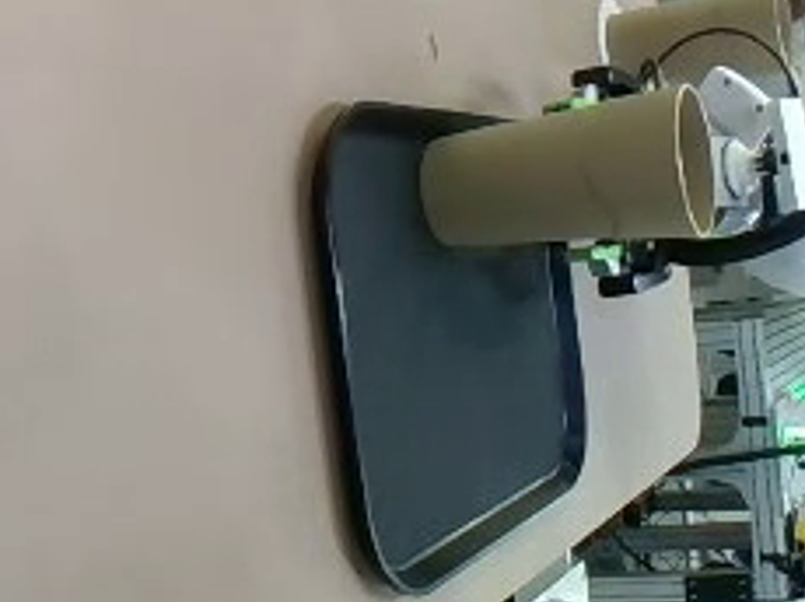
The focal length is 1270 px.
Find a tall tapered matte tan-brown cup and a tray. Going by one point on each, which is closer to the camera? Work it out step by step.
Tall tapered matte tan-brown cup: pixel (617, 169), depth ≈ 66.9 cm
Tray: pixel (453, 355), depth ≈ 75.5 cm
Depths: 66.9 < 75.5
Closer to the camera: tall tapered matte tan-brown cup
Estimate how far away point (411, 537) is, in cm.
69.3
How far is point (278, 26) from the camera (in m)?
0.589
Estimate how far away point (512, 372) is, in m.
0.841
